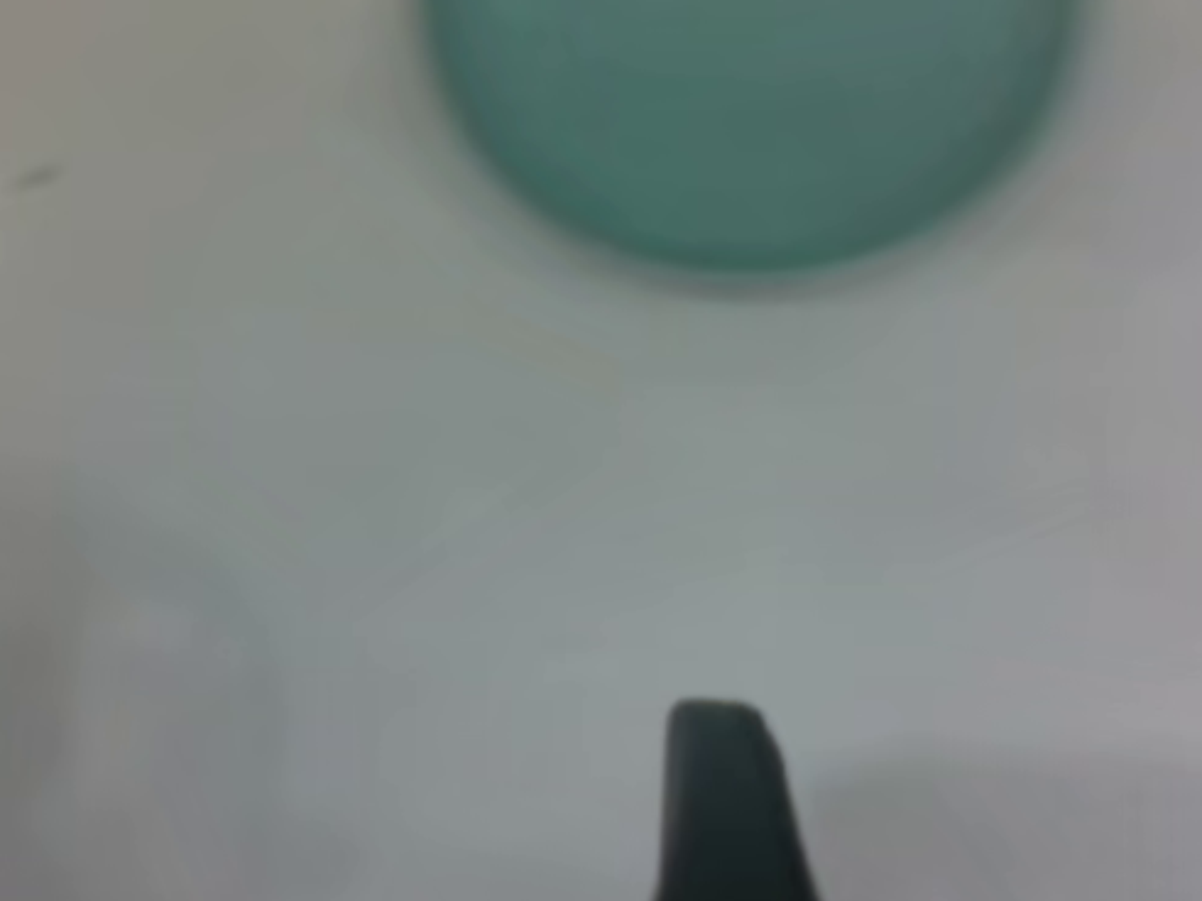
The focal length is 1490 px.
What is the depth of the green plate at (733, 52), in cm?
44.7
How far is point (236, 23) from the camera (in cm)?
50.6
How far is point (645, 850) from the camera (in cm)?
42.1
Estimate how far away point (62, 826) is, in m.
0.455
